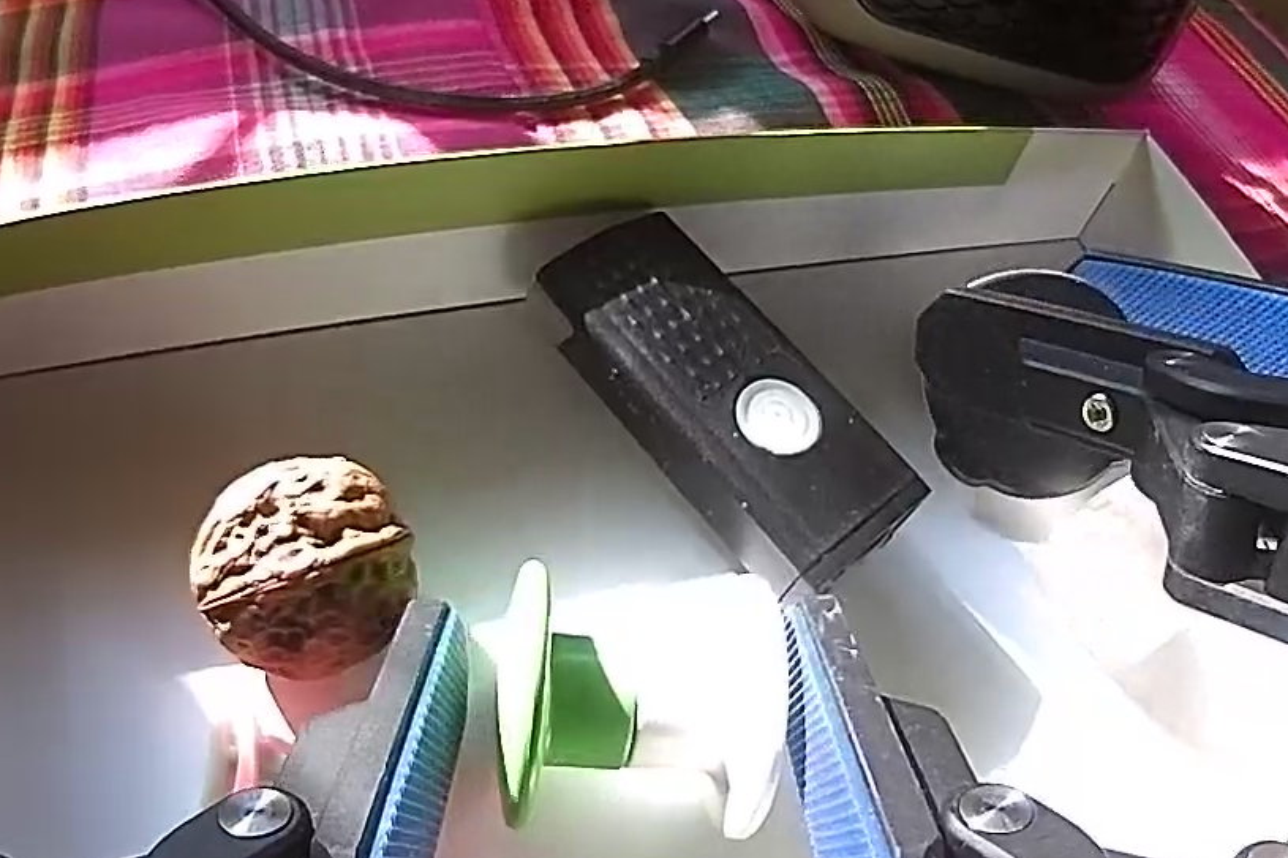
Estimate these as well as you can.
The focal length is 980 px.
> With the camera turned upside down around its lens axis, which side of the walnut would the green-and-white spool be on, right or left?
left
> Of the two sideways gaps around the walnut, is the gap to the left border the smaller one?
yes
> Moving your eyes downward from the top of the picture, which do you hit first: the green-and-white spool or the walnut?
the walnut
